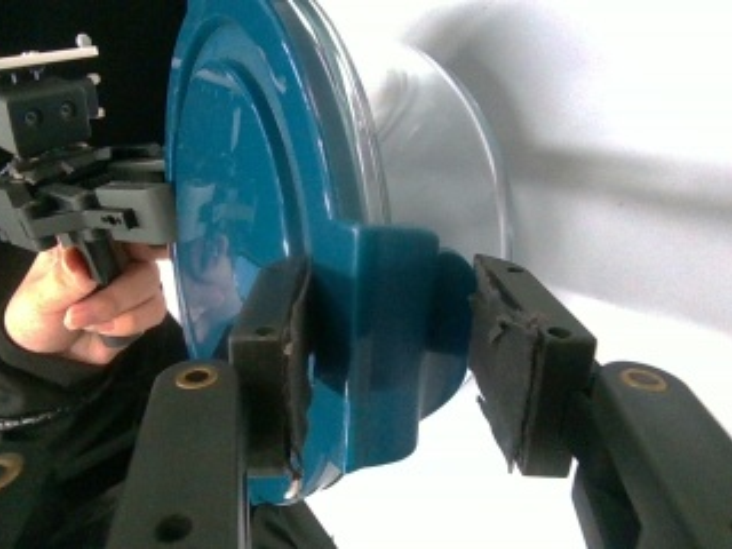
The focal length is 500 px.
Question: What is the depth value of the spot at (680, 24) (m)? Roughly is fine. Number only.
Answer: 0.12

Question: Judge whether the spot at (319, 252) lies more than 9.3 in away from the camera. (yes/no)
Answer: No.

